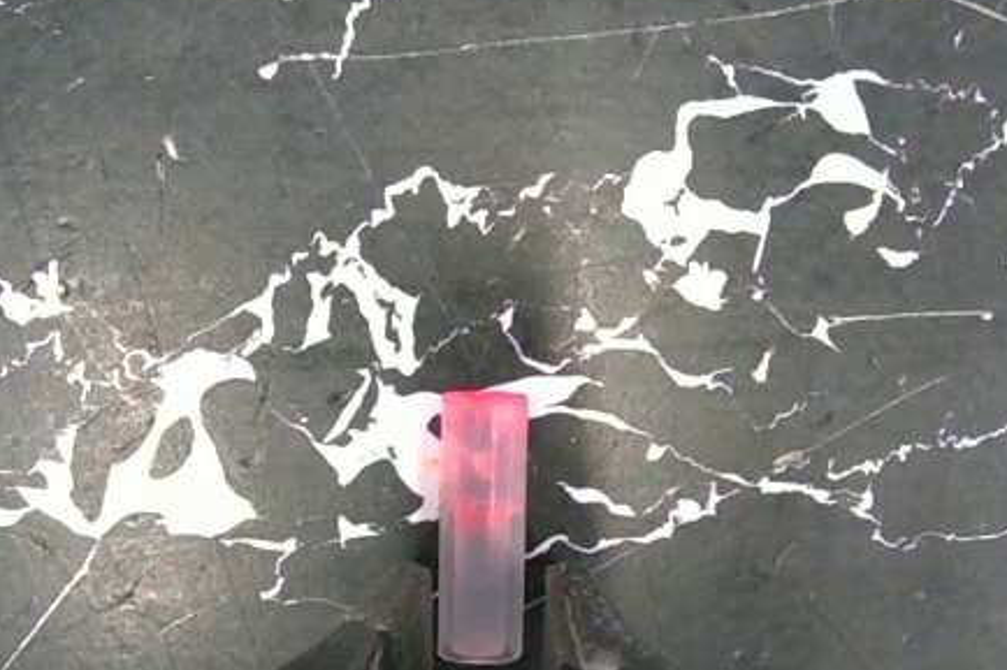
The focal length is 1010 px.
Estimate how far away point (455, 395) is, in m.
0.148
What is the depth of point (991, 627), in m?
0.162
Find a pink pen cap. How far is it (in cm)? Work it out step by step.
Pixel: (486, 418)
Endpoints: (480, 664), (485, 390)
Span in the image = √((485 - 480)² + (664 - 390)²) = 274 px
Physical span ≈ 4.1 cm
Distance = focal length · physical span / span in the image = 1010 · 4.1 / 274 = 15.1 cm
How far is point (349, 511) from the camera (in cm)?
15.1
